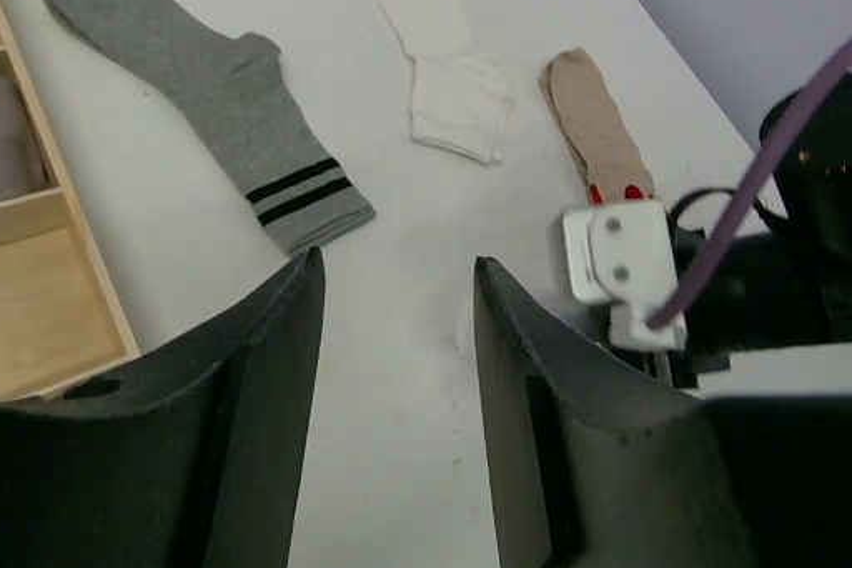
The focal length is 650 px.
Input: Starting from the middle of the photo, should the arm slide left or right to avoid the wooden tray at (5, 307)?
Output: right
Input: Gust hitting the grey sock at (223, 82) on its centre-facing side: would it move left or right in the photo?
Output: left
